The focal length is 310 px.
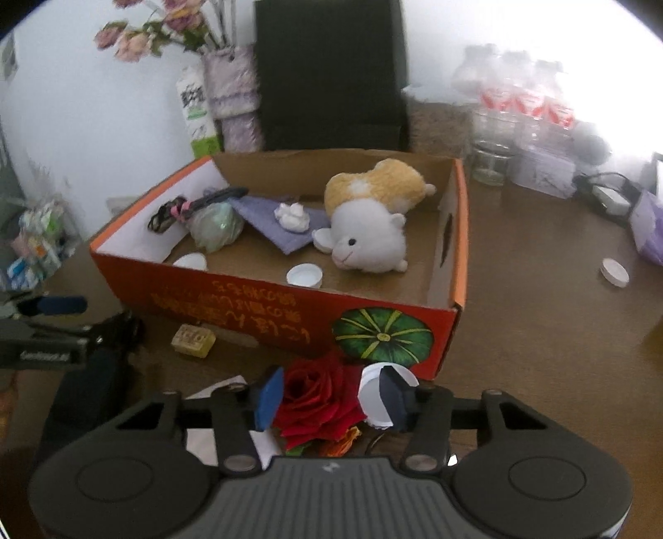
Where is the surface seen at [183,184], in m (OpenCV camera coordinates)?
(-0.191, -0.147, 0.343)

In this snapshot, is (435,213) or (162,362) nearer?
(162,362)

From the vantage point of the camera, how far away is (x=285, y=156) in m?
0.35

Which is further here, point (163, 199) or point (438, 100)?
point (438, 100)

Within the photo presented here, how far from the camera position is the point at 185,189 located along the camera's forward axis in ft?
1.14

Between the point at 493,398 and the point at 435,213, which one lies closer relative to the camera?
the point at 493,398

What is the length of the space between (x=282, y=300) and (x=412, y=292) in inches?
4.77

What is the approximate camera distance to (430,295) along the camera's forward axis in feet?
0.77

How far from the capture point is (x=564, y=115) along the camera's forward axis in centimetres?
34.0

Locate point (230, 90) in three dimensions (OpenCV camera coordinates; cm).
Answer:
(-19.4, -39.8, 46.5)

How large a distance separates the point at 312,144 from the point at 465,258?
1.448 feet

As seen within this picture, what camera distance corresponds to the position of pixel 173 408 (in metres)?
0.07

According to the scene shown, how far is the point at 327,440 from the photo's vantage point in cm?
16.2

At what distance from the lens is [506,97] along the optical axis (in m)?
0.37

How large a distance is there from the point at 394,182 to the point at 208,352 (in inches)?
8.83

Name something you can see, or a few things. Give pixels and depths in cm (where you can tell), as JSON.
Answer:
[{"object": "box", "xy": [265, 307], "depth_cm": 18.9}, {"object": "white cap", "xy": [375, 398]}]

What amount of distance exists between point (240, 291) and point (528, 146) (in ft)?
1.56

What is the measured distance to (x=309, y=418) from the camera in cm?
15.7
